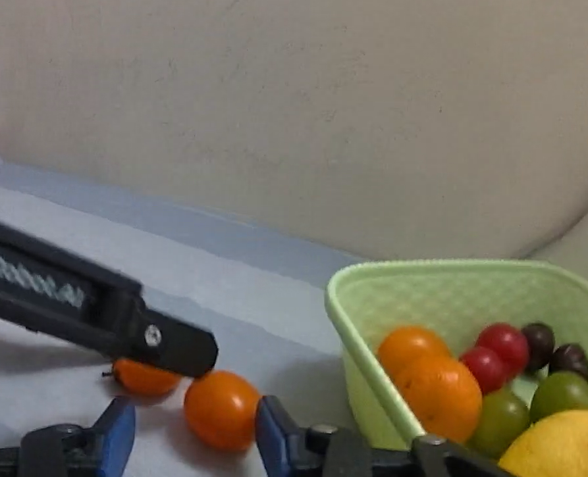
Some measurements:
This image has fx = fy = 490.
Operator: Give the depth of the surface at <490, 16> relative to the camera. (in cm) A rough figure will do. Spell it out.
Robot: Twenty-eight centimetres
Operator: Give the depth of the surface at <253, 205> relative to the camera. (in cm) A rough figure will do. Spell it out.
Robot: Thirty-eight centimetres
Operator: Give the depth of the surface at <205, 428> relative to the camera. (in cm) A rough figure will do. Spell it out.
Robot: Fourteen centimetres
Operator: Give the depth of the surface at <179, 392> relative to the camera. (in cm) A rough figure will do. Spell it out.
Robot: Eighteen centimetres
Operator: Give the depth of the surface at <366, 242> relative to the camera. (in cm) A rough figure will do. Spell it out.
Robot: Thirty-eight centimetres
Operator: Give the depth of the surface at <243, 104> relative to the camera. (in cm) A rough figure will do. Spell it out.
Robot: Thirty-six centimetres
